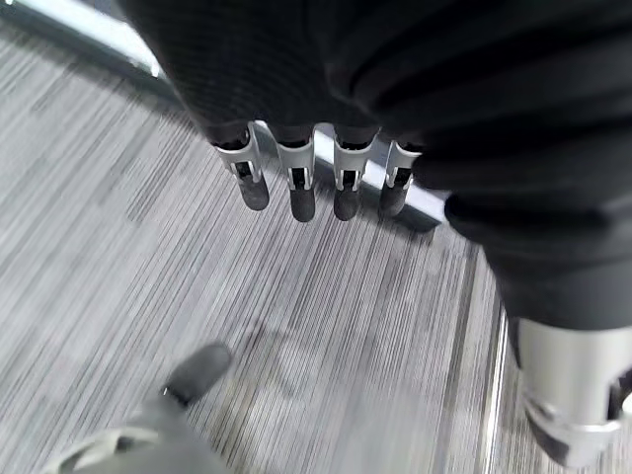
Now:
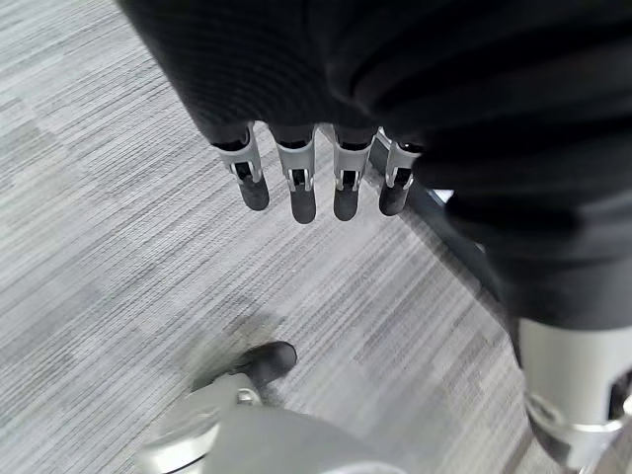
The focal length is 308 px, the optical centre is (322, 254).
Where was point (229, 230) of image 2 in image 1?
[104, 255]
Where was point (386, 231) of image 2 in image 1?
[272, 192]
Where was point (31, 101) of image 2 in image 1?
out of view
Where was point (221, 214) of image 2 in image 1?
[88, 242]
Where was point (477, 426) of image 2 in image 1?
[419, 329]
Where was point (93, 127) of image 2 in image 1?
out of view
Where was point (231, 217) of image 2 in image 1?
[101, 241]
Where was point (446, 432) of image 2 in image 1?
[395, 346]
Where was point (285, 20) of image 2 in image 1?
on the gripper
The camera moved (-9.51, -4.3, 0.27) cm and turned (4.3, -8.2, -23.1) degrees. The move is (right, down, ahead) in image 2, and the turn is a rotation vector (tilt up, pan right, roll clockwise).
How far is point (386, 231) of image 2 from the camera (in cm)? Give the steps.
In image 1: (272, 192)
Lens distortion: small
With the camera's turn undone = (272, 192) rotated by (-4.3, 8.2, 23.1) degrees = (339, 210)
Disparity in x = 339 - 386 = -47 px
Pixels from centre = 339 - 322 = 17 px
Depth = (focal length × move right - pixels from centre × move ahead) / disparity = (308 × (-9.51) - 17 × 0.27) / (-47) = (-2929.08 - 4.59) / (-47) = -2933.67 / (-47) = 62.4 cm
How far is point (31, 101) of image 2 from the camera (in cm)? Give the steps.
In image 1: out of view, so can't triangulate
Estimated depth ≈ 52.1 cm
